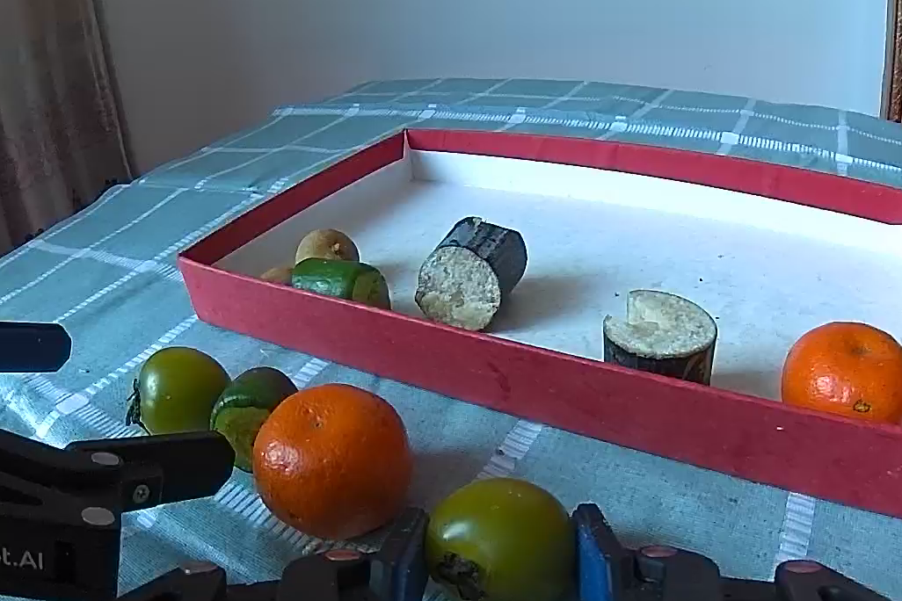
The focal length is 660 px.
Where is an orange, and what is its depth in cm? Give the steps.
Pixel: (332, 462)
Endpoints: (307, 388), (356, 535)
Span in the image = √((356 − 307)² + (535 − 388)²) = 155 px
Physical span ≈ 4.2 cm
Depth = focal length × physical span ÷ span in the image = 660 × 4.2 ÷ 155 = 17.9 cm
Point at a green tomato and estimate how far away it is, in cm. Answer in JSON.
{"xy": [498, 545], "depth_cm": 14.0}
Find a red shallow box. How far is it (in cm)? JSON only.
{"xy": [781, 251], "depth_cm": 29.8}
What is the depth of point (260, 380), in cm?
20.2
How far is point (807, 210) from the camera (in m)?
0.305
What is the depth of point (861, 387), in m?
0.170
